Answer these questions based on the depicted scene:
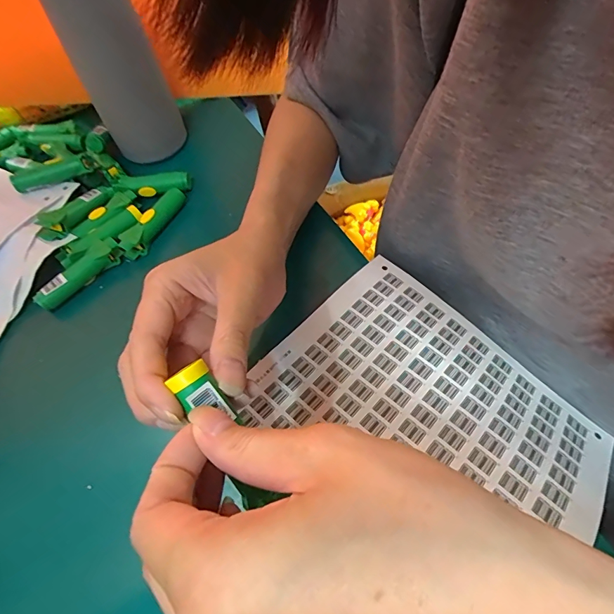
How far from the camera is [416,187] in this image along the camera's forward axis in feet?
0.844

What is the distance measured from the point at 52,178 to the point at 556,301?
0.437m

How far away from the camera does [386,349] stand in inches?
10.90

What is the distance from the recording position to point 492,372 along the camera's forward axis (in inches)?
10.89

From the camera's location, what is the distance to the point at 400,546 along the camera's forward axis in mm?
89

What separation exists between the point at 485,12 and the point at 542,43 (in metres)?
0.030

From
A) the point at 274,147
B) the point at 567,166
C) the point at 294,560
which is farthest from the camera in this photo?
the point at 274,147

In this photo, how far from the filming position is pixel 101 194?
0.378 meters

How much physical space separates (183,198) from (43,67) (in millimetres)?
273

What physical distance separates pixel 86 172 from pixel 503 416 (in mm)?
422

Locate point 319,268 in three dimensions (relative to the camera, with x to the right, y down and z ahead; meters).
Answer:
(0.012, -0.034, 0.355)

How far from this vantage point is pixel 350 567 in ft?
0.289

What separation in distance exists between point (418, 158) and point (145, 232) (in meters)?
0.241

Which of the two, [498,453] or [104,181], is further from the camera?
[104,181]

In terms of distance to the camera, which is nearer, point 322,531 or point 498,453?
point 322,531

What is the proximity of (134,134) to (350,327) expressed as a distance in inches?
12.72

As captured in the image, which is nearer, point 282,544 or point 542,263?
point 282,544

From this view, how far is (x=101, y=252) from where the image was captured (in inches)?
13.36

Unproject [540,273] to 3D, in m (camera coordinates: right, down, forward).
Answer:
(0.132, -0.019, 0.224)

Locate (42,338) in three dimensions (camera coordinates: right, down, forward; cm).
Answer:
(-22.2, 2.6, 33.1)

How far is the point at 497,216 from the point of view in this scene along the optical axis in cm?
21.7

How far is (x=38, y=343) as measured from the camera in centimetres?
32.9

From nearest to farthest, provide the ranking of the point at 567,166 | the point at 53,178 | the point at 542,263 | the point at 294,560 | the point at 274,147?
1. the point at 294,560
2. the point at 567,166
3. the point at 542,263
4. the point at 274,147
5. the point at 53,178
